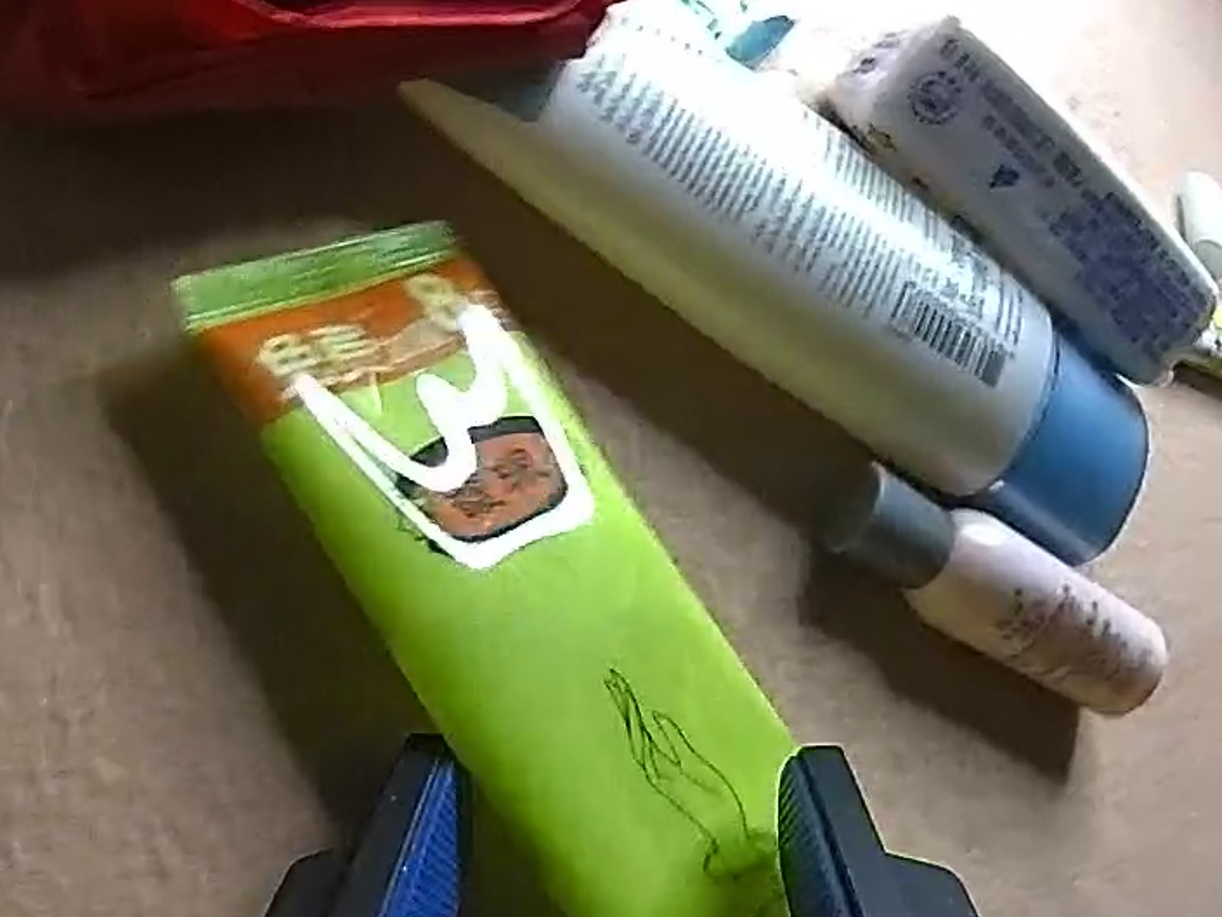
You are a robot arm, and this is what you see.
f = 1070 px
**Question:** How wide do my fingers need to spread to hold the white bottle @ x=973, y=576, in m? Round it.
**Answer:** ~0.02m

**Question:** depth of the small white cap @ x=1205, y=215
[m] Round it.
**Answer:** ~0.27m

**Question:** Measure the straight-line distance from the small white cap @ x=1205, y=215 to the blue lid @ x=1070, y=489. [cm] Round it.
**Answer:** ~16cm

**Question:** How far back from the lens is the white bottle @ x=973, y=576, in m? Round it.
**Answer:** ~0.15m

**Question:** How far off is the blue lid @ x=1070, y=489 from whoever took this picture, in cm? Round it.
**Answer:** ~16cm

